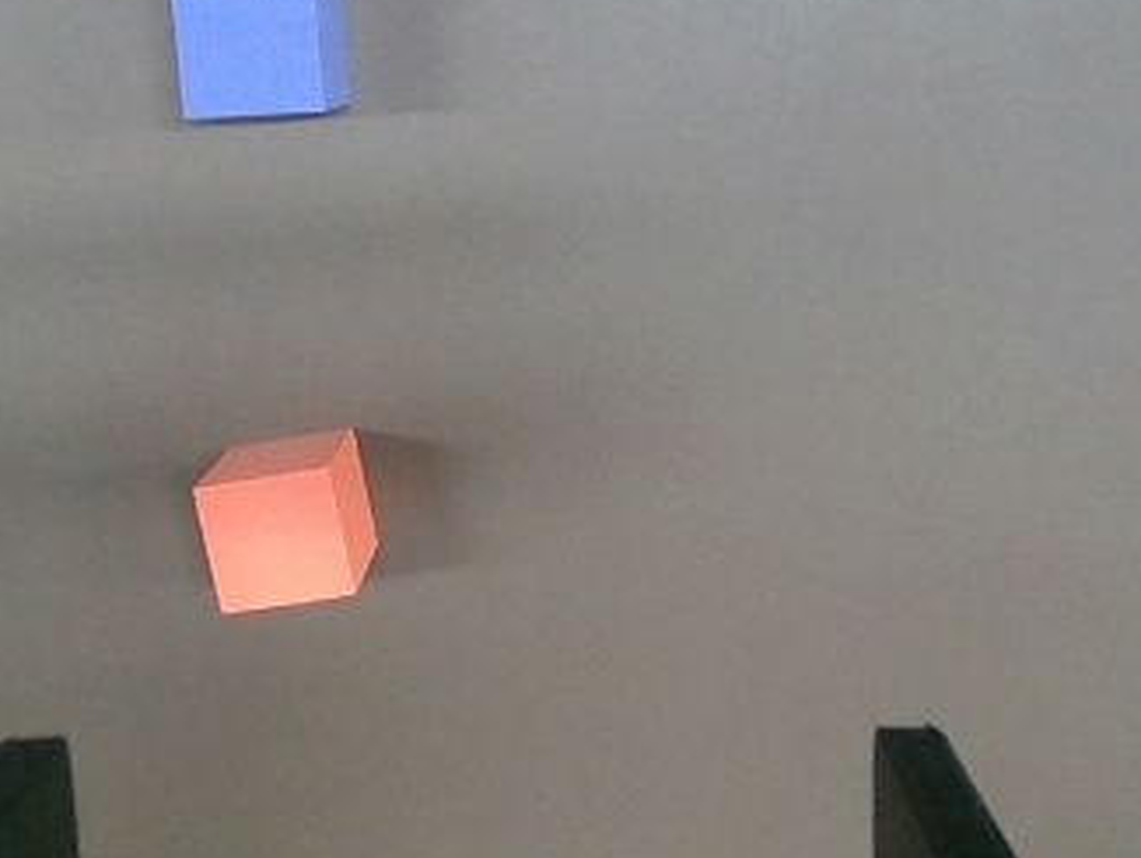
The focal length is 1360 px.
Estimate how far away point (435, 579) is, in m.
0.66
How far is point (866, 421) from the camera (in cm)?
63.8
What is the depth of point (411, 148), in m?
0.62
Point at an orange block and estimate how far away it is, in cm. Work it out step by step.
Pixel: (288, 527)
Edges: (204, 536), (369, 509)
Size in the image = sqrt((369 - 204)**2 + (536 - 509)**2) = 167 px
True size ~ 7.5 cm
Depth = focal length * true size / size in the image = 1360 * 7.5 / 167 = 61.1 cm
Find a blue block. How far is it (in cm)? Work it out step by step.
Pixel: (257, 29)
Edges: (175, 47), (346, 36)
Size in the image = sqrt((346 - 175)**2 + (47 - 36)**2) = 171 px
True size ~ 7.1 cm
Depth = focal length * true size / size in the image = 1360 * 7.1 / 171 = 56.5 cm
